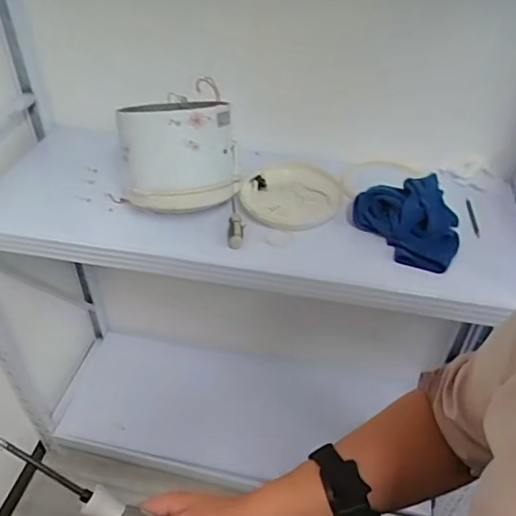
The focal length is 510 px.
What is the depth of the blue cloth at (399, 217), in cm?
91.0
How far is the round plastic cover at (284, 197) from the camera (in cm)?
102.1
